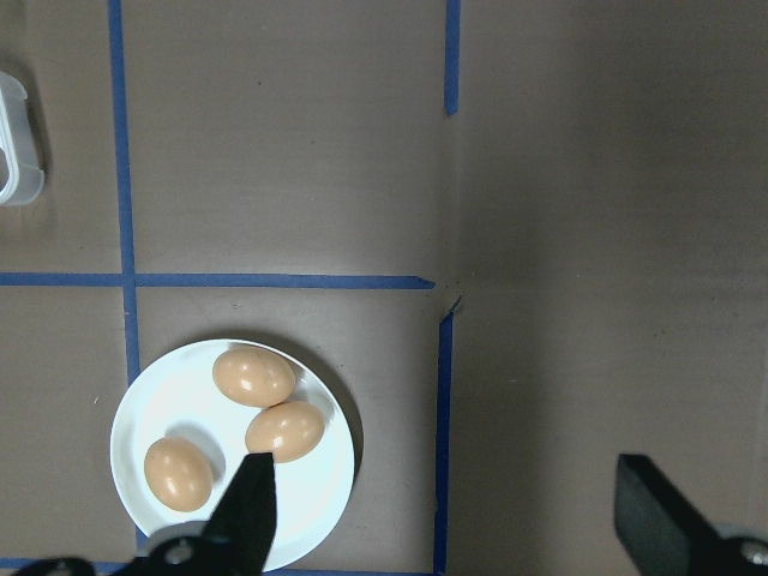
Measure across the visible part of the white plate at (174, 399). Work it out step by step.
True size ≈ 18.2 cm
Edges: (116, 412), (350, 484)
Size in pixels = √((350 - 116)² + (484 - 412)²) = 245 px
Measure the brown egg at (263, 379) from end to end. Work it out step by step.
True size ≈ 5.8 cm
Edges: (215, 364), (293, 389)
Size in pixels = √((293 - 215)² + (389 - 364)²) = 82 px
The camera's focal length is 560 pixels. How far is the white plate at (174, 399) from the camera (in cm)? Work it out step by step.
Depth = focal length · true size / size in pixels = 560 · 18.2 / 245 = 41.6 cm
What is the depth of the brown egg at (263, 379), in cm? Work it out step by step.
Depth = focal length · true size / size in pixels = 560 · 5.8 / 82 = 39.6 cm
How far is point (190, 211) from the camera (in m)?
0.41
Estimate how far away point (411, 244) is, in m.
0.40
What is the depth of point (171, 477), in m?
0.39
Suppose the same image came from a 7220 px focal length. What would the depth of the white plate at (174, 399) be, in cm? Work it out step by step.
Depth = focal length · true size / size in pixels = 7220 · 18.2 / 245 = 536.3 cm
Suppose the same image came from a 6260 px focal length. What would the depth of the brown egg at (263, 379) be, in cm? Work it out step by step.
Depth = focal length · true size / size in pixels = 6260 · 5.8 / 82 = 442.8 cm
